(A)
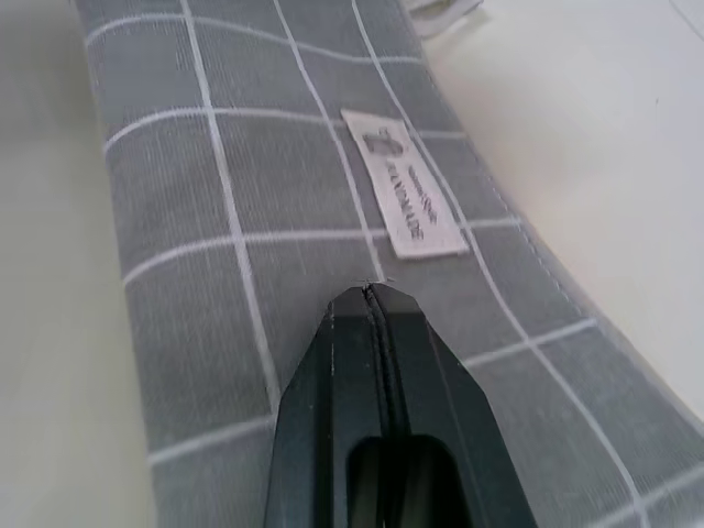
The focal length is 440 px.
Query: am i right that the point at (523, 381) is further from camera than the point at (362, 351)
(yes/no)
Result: yes
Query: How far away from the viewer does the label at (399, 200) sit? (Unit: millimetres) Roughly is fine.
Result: approximately 120 millimetres
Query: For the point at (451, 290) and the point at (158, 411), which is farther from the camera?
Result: the point at (451, 290)
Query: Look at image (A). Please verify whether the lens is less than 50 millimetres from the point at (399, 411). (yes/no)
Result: no
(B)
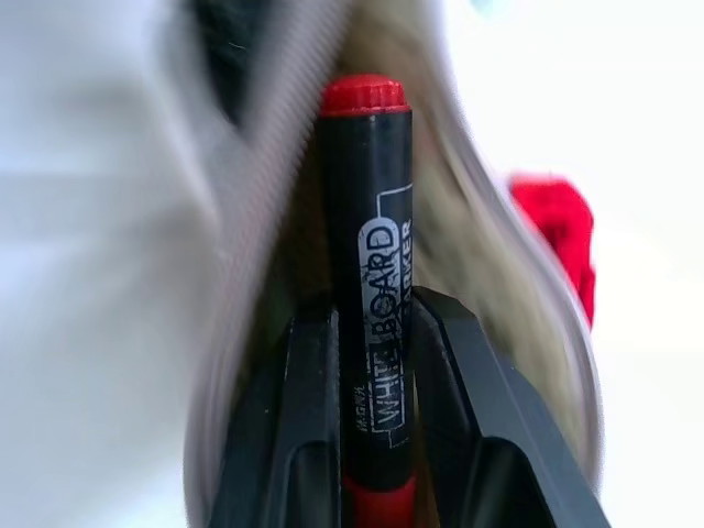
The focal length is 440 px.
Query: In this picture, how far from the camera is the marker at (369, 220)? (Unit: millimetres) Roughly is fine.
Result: approximately 84 millimetres
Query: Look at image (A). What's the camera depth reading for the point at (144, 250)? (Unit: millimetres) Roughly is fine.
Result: approximately 88 millimetres
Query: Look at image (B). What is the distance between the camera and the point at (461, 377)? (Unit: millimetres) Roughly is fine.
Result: approximately 65 millimetres
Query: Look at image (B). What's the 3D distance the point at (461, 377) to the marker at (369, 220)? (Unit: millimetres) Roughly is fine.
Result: approximately 34 millimetres
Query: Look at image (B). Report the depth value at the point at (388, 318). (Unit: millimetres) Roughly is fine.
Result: approximately 91 millimetres
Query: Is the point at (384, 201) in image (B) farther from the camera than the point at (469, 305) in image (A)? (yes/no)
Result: no
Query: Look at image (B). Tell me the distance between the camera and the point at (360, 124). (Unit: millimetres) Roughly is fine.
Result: approximately 79 millimetres
